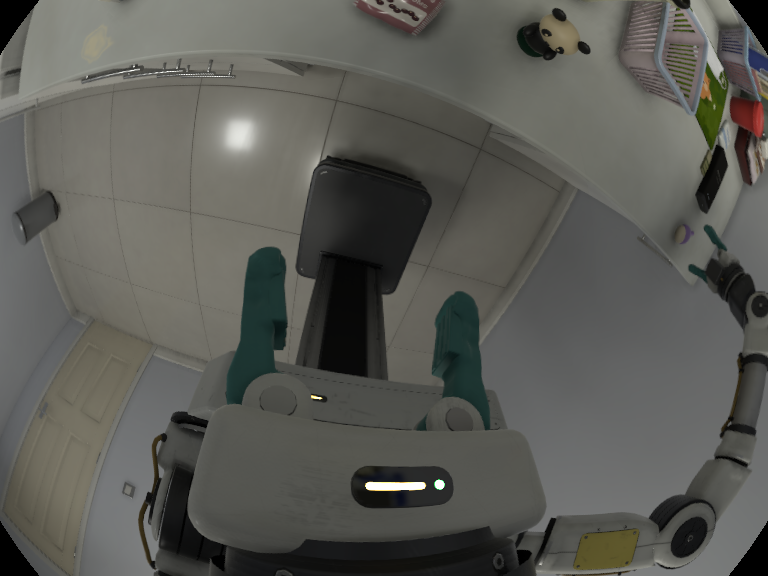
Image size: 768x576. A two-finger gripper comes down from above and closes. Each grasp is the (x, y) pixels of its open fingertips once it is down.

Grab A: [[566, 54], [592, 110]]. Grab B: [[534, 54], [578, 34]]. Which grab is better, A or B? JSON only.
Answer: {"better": "B", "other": "finger_hits_object"}

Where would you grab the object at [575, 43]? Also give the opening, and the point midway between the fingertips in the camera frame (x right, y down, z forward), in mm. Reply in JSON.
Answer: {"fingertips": [[537, 5], [570, 67]], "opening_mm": 71, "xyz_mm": [161, -237, 136]}

